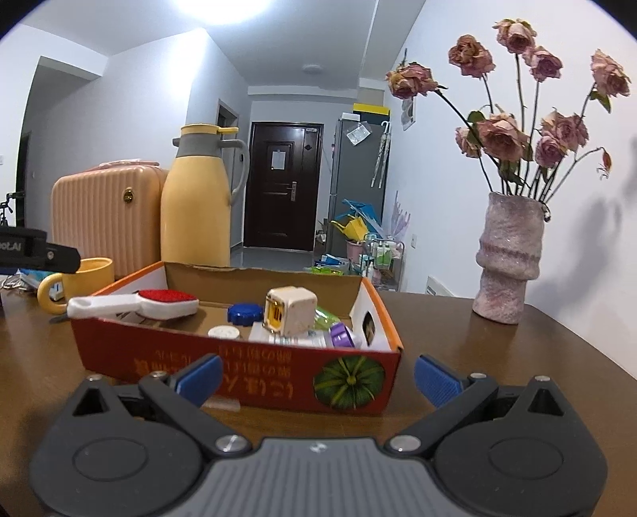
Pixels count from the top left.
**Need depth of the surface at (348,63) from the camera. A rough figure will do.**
292 cm

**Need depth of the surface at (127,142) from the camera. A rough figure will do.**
230 cm

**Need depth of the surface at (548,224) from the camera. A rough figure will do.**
58 cm

